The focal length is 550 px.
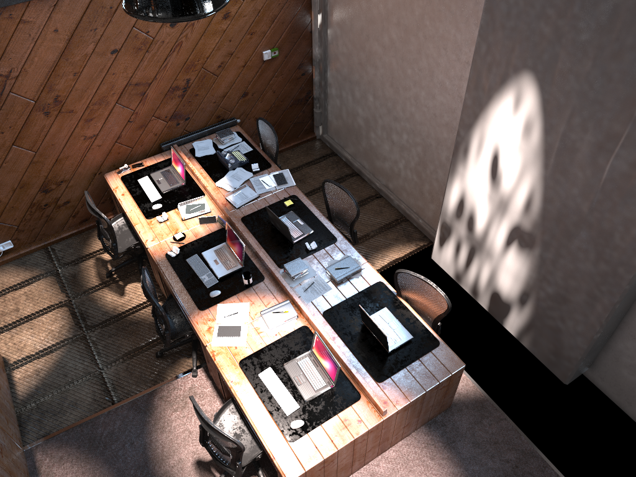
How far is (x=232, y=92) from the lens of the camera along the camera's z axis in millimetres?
6747

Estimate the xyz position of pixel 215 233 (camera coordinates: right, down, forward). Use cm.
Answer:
(-105, -5, 566)

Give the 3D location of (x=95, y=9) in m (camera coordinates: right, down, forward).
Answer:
(-2.14, -2.20, 5.29)

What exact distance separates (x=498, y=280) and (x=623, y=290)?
134cm

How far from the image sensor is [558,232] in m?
4.42

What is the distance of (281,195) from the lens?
6.04 m

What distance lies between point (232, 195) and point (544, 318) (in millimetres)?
3386

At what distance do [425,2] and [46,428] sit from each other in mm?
5238

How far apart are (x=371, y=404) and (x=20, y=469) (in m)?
2.95

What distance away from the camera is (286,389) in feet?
14.5

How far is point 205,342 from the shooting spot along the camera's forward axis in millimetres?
4768

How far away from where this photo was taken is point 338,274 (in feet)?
17.1

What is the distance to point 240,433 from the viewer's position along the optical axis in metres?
4.49

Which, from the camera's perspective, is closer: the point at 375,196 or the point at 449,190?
the point at 449,190

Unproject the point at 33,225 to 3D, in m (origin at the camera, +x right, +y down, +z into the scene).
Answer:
(-3.29, -0.15, 6.36)

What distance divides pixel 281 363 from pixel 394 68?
11.0ft

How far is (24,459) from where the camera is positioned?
478 centimetres

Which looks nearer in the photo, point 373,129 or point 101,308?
point 101,308

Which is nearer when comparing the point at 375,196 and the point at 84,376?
the point at 84,376

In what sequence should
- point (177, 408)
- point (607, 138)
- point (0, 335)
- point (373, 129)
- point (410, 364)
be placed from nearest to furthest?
point (607, 138) < point (410, 364) < point (177, 408) < point (0, 335) < point (373, 129)

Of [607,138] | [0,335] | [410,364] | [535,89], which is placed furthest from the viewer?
[0,335]

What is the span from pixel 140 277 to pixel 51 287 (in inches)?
39.6

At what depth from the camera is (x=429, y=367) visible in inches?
180
